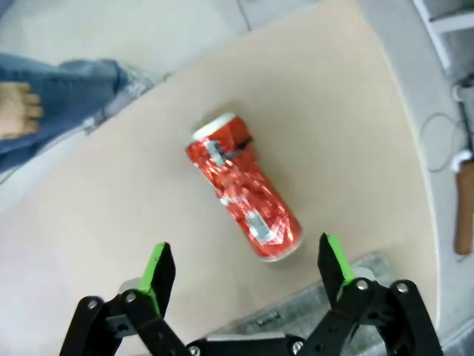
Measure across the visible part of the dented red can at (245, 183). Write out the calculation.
True span ~ 13.1 cm
Endpoints: (206, 124), (291, 251)
Apparent span = sqrt((291 - 206)**2 + (251 - 124)**2) = 153 px
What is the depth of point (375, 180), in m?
0.262
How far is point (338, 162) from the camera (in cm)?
25.6
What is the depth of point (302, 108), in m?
0.240
